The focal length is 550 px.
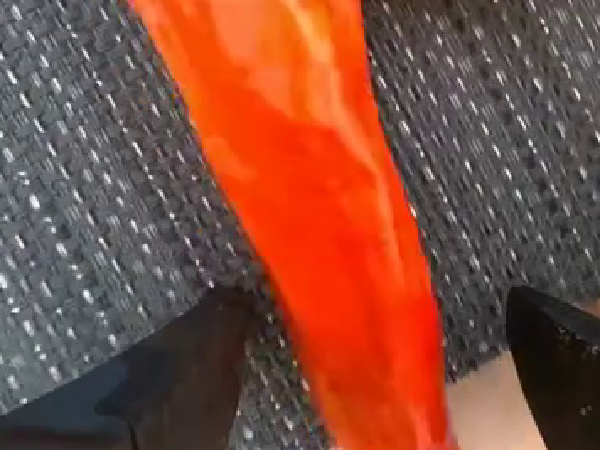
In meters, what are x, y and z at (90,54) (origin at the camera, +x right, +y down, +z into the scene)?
(-0.041, -0.034, 0.110)

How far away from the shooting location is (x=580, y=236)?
0.375 feet

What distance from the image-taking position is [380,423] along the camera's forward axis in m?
0.101

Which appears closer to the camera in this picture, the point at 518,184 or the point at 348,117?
the point at 348,117

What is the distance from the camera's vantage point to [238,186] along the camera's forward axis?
90mm

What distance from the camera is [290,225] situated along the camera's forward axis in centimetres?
9.1

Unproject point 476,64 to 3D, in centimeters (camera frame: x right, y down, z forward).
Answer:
(3.7, -3.4, 11.2)

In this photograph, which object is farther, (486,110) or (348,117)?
(486,110)

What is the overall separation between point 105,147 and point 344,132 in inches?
2.08

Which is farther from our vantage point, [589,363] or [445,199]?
[445,199]

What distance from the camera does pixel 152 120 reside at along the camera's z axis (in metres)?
0.111

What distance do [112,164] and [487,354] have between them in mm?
87

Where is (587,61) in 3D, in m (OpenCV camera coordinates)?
(0.062, -0.035, 0.112)

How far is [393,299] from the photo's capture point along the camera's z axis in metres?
0.092

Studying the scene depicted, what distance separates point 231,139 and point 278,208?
1.3cm

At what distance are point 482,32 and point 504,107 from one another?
1.6cm

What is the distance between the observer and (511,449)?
11.8 cm

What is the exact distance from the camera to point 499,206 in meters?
0.113

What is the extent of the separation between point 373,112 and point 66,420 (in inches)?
2.36

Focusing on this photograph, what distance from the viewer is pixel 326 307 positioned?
9.5 centimetres
